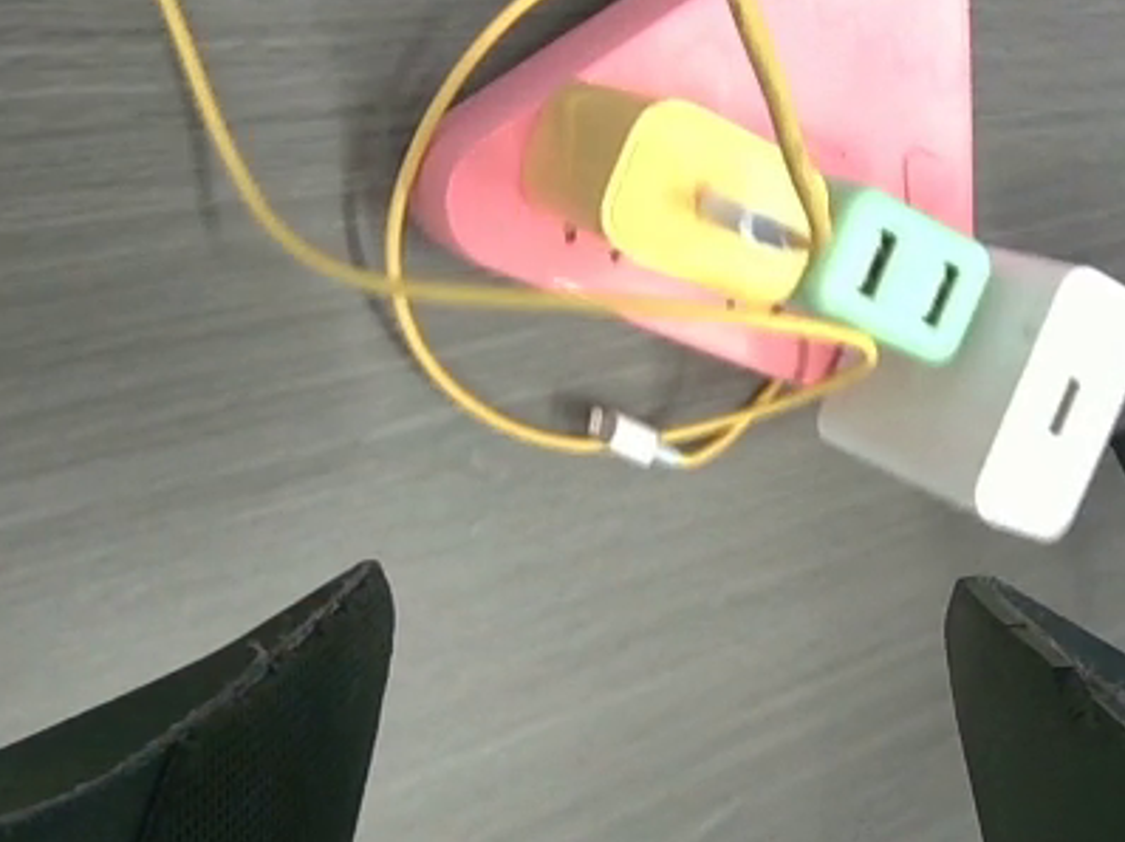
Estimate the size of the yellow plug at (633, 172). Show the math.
True size ≈ 5.5 cm
Edge pixels: (533, 137), (807, 235)
Size in the image = √((807 − 533)² + (235 − 137)²) = 291 px
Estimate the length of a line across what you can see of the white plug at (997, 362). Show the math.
True size ≈ 5.1 cm
Edge pixels: (933, 492), (1048, 262)
Size in the image = √((1048 − 933)² + (492 − 262)²) = 257 px
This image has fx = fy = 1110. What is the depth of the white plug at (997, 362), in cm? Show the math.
Depth = focal length × true size ÷ size in the image = 1110 × 5.1 ÷ 257 = 22.0 cm
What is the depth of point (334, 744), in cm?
12.4
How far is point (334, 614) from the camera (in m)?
0.129
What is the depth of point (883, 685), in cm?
34.4
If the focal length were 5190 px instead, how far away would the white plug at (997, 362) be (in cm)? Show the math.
Depth = focal length × true size ÷ size in the image = 5190 × 5.1 ÷ 257 = 103.0 cm
